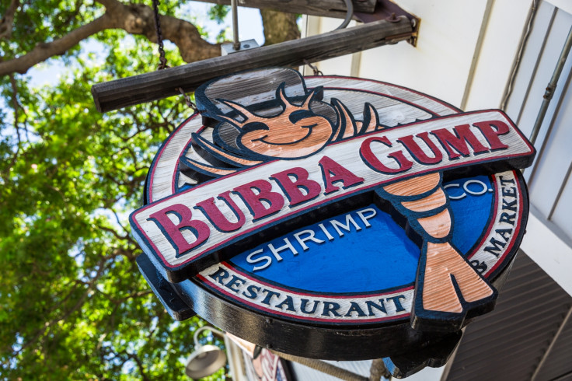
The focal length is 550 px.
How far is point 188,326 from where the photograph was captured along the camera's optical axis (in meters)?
10.9

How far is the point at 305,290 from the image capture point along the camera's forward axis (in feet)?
7.52

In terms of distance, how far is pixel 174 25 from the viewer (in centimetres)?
768

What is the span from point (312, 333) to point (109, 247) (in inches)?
352

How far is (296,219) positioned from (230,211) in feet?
1.01

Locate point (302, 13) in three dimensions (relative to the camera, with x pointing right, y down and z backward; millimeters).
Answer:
(160, -1694, -5266)

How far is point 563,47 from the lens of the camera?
3.52 meters

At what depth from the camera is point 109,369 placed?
10172mm

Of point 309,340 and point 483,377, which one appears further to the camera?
point 483,377

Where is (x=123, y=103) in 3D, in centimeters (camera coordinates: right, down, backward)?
(-110, -59, -371)

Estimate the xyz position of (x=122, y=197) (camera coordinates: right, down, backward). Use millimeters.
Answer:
(-3023, 122, -10156)

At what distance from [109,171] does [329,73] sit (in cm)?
477

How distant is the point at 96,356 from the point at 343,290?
8.73 meters

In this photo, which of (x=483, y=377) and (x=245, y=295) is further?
(x=483, y=377)

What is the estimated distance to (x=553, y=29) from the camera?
364 centimetres

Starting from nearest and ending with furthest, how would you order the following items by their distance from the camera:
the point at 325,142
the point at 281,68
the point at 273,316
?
the point at 273,316 → the point at 325,142 → the point at 281,68

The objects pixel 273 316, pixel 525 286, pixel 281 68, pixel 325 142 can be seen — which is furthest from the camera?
pixel 525 286

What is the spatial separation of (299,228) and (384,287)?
51 cm

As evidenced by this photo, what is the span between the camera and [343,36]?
4281mm

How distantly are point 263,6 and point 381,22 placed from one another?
112 centimetres

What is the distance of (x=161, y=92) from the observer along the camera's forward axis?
377 cm

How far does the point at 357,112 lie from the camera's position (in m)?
3.29
